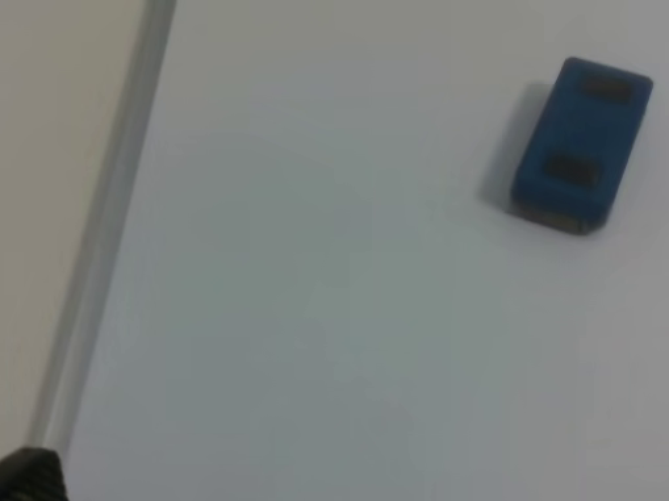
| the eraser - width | 5.3 cm |
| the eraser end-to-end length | 10.3 cm |
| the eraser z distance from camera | 44.8 cm |
